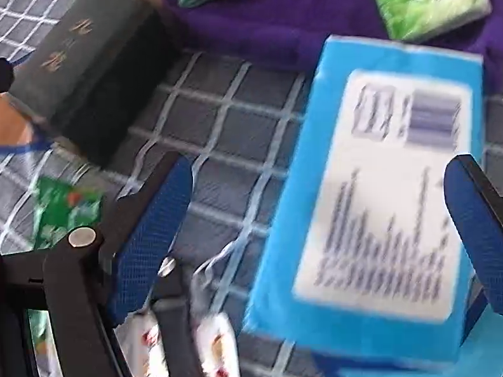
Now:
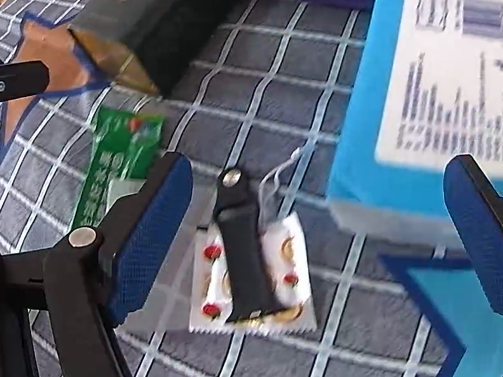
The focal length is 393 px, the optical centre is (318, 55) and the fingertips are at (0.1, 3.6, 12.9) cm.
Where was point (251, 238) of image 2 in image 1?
[183, 331]
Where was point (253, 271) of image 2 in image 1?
[187, 362]
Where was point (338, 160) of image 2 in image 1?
[259, 280]
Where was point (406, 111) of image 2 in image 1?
[331, 242]
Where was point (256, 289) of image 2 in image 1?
out of view
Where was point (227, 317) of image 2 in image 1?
out of view
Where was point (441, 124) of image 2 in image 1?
[368, 259]
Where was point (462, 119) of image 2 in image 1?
[393, 253]
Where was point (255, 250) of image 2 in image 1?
[188, 343]
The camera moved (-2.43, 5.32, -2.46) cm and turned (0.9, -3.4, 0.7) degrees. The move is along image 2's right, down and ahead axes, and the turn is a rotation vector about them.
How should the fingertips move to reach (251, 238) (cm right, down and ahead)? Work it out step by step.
Match in image 1: (183, 331)
Lens distortion: too large to triangulate
Depth ≈ 18.4 cm
Right of the camera ≈ -3.5 cm
Down from the camera ≈ 9.4 cm
From the fingertips = (right, down, depth) − fingertips = (-3.5, 9.4, 18.4) − (0.1, 3.6, 12.9) = (-3.6, 5.8, 5.5) cm
Between the fingers? no
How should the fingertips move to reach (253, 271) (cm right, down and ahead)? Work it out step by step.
Match in image 1: (187, 362)
Lens distortion: too large to triangulate
Depth ≈ 17.1 cm
Right of the camera ≈ -3.2 cm
Down from the camera ≈ 10.7 cm
From the fingertips = (right, down, depth) − fingertips = (-3.2, 10.7, 17.1) − (0.1, 3.6, 12.9) = (-3.3, 7.1, 4.2) cm
Between the fingers? no
